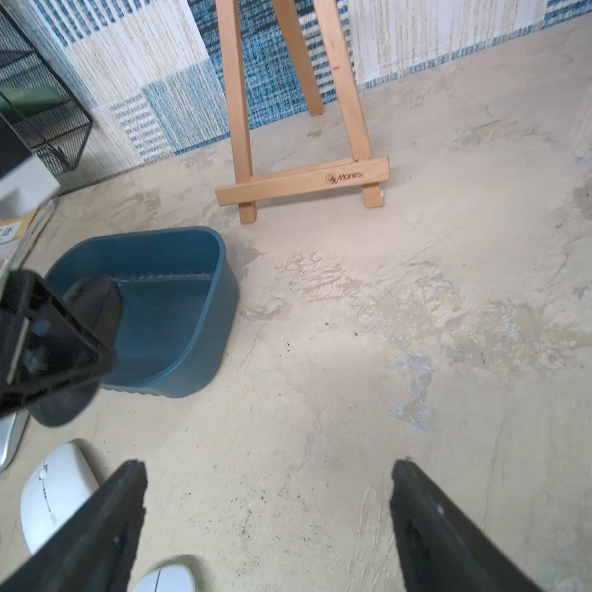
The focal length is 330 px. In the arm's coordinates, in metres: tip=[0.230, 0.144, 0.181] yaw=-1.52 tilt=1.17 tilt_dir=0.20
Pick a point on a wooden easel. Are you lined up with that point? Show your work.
Wooden easel: at (353, 171)
Where the gripper would land if lowered vertically: (355, 541)
Error right in the picture ≈ 0.051 m
Error up in the picture ≈ 0.280 m
Picture right, in the arm's axes = (cos(yaw), sin(yaw)) = (cos(-1.52), sin(-1.52)) = (0.051, -0.999)
Picture up, in the arm's axes = (-sin(yaw), cos(yaw)) = (0.999, 0.051)
Move = error right × picture right + error up × picture up = 0.051 × (0.051, -0.999) + 0.280 × (0.999, 0.051) = (0.282, -0.037) m
Target = tip + move = (0.230, 0.144) + (0.282, -0.037) = (0.512, 0.107) m
Distance to move = √(0.282² + (-0.037)²) = 0.284 m
Lined up (within 0.02 m)? 0.284 ≥ 0.02, so no
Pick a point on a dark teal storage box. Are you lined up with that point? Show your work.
Dark teal storage box: at (169, 268)
Where the gripper would land if lowered vertically: (355, 541)
Error right in the picture ≈ -0.181 m
Error up in the picture ≈ 0.261 m
Picture right, in the arm's axes = (cos(yaw), sin(yaw)) = (cos(-1.52), sin(-1.52)) = (0.051, -0.999)
Picture up, in the arm's axes = (-sin(yaw), cos(yaw)) = (0.999, 0.051)
Move = error right × picture right + error up × picture up = -0.181 × (0.051, -0.999) + 0.261 × (0.999, 0.051) = (0.252, 0.194) m
Target = tip + move = (0.230, 0.144) + (0.252, 0.194) = (0.482, 0.338) m
Distance to move = √(0.252² + 0.194²) = 0.318 m
Lined up (within 0.02 m)? 0.318 ≥ 0.02, so no
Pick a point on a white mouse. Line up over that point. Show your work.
White mouse: at (61, 486)
Where the gripper would land if lowered vertically: (355, 541)
Error right in the picture ≈ -0.239 m
Error up in the picture ≈ 0.038 m
Picture right, in the arm's axes = (cos(yaw), sin(yaw)) = (cos(-1.52), sin(-1.52)) = (0.051, -0.999)
Picture up, in the arm's axes = (-sin(yaw), cos(yaw)) = (0.999, 0.051)
Move = error right × picture right + error up × picture up = -0.239 × (0.051, -0.999) + 0.038 × (0.999, 0.051) = (0.026, 0.241) m
Target = tip + move = (0.230, 0.144) + (0.026, 0.241) = (0.256, 0.385) m
Distance to move = √(0.026² + 0.241²) = 0.242 m
Lined up before moving (within 0.02 m)? 0.242 ≥ 0.02, so no
